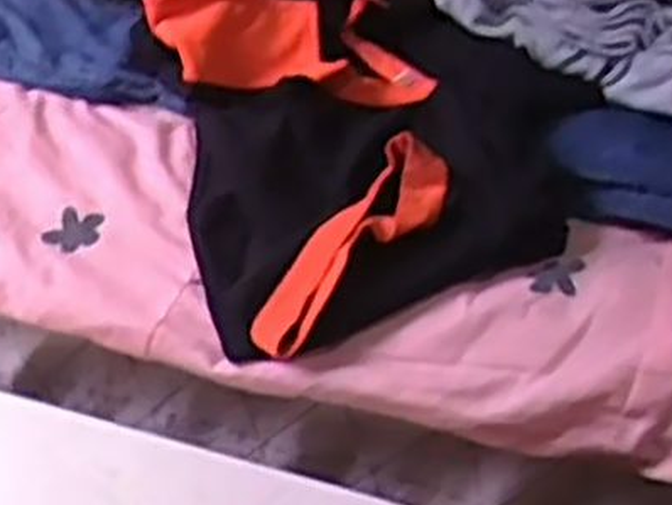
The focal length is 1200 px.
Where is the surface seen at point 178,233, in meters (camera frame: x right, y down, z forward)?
(-0.092, -0.011, 0.694)

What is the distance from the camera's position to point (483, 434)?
2.140 ft

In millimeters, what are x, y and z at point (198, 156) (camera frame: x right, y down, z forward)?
(-84, -59, 733)

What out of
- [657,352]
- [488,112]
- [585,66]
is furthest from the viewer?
[585,66]

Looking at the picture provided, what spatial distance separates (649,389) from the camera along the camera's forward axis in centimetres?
63.5

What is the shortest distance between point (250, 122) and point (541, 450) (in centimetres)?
26.1

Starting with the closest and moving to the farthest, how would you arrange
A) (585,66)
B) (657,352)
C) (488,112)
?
(657,352)
(488,112)
(585,66)

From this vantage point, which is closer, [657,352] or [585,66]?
[657,352]

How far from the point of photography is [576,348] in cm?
66.0

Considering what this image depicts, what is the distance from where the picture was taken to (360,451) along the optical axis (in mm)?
723

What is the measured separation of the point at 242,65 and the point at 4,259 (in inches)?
7.52

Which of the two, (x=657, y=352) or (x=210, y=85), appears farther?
(x=210, y=85)

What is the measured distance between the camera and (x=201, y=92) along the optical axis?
0.748 metres

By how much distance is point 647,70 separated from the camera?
2.690 feet

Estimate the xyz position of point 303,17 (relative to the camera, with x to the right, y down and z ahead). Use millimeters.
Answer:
(-21, -150, 774)

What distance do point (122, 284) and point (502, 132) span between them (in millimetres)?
241

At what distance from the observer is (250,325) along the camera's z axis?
65.9 centimetres

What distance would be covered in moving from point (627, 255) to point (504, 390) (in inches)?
4.28

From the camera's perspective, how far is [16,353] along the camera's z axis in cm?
72.3

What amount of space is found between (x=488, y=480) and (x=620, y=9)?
0.332 meters

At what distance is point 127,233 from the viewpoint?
2.290ft

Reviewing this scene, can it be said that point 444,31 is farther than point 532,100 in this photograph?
Yes

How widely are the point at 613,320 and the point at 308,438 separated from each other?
7.67 inches
